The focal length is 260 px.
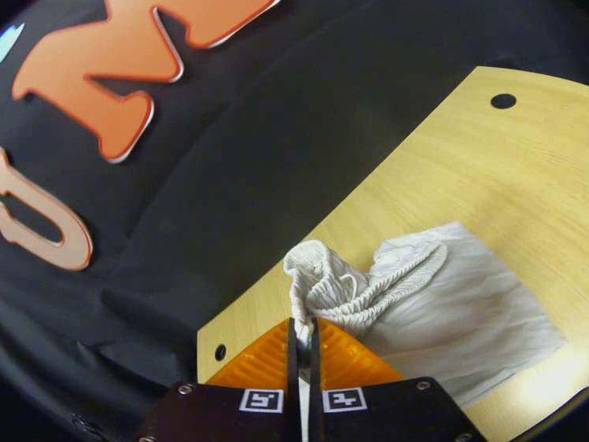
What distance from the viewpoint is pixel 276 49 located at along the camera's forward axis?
0.278m

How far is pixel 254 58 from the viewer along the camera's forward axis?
0.278 m

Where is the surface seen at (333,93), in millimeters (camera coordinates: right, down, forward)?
(57, -209, 321)

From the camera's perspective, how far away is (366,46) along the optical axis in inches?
11.66

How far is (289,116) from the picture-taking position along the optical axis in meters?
0.322

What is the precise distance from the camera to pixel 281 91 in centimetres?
30.5

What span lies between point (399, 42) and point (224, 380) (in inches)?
20.36

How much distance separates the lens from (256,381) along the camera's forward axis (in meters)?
0.071

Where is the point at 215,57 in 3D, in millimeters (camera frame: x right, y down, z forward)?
(-110, -253, 265)

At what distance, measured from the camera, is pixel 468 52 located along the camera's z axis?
30.6 centimetres

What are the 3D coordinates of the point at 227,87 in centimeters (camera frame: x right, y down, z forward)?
(-9.2, -20.4, 29.0)

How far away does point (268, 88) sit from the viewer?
0.299 meters

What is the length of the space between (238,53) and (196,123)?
0.424 ft

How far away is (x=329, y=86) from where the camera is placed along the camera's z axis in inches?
12.41

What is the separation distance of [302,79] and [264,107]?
0.073m
